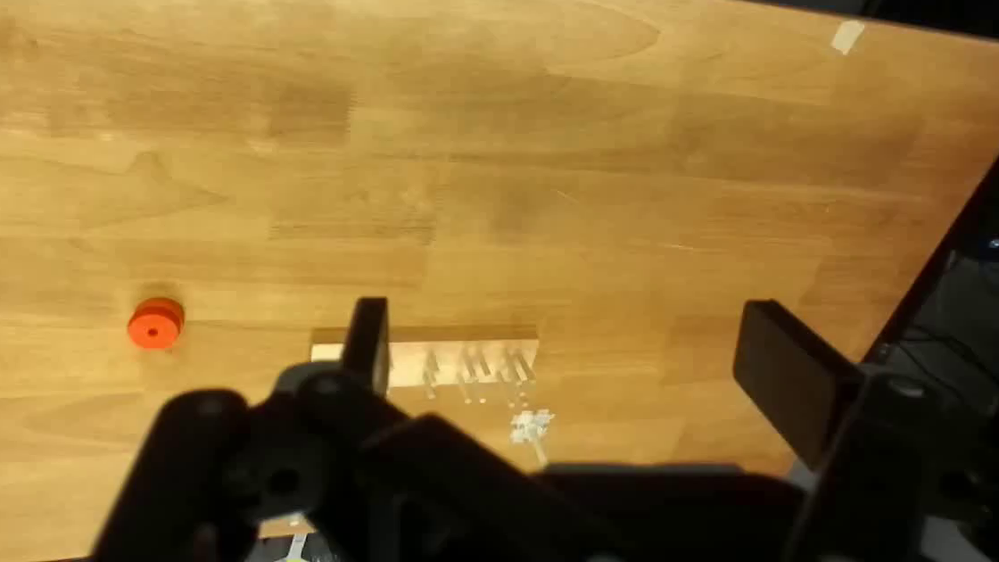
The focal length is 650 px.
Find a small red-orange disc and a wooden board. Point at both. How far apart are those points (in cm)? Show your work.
Small red-orange disc: at (156, 319), depth ≈ 49.8 cm
Wooden board: at (263, 121), depth ≈ 45.6 cm
Gap across the image ≈ 17.0 cm
Depth gap = 49.8 − 45.6 = 4.2 cm
Straight-line distance = √(gap across the image² + depth gap²) = √(17.0² + 4.2²) = 17.5 cm
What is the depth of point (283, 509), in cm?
11.6
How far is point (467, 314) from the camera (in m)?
0.599
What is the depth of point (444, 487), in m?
0.084
